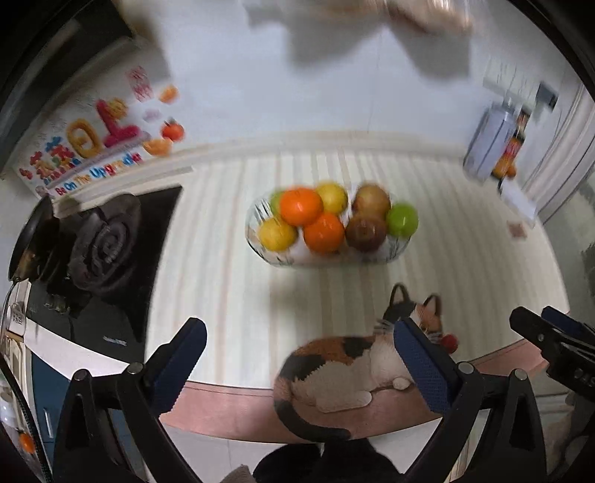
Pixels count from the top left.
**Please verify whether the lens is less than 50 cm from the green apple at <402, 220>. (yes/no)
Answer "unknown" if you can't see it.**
yes

